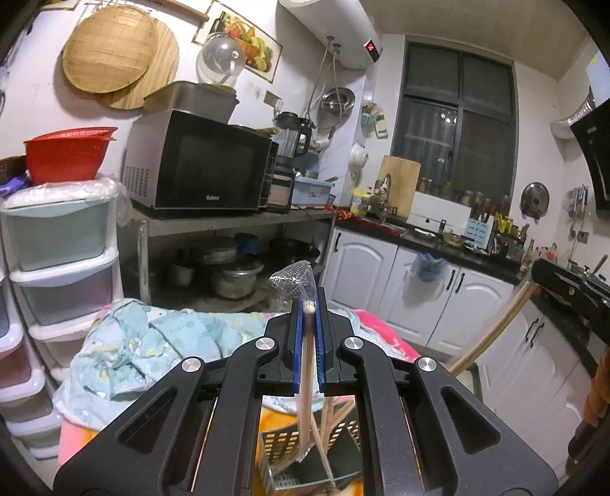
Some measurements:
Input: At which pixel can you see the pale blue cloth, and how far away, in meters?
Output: (153, 343), 0.35 metres
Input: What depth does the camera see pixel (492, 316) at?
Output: Pixel (492, 316) appears at a camera distance of 1.05 metres.
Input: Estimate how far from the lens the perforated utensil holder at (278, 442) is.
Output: The z-distance from the camera to the perforated utensil holder at (278, 442) is 0.20 metres.
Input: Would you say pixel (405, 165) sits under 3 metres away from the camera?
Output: yes
